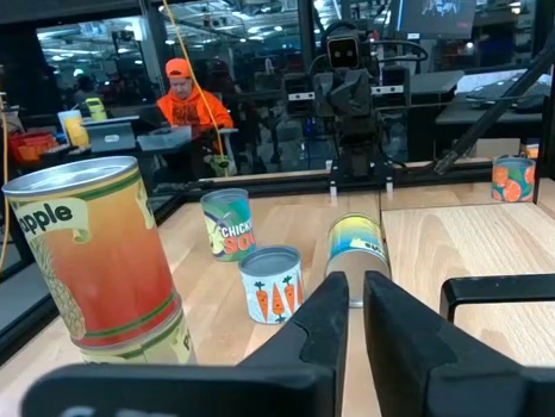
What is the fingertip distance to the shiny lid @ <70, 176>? Approximately 18.3 cm
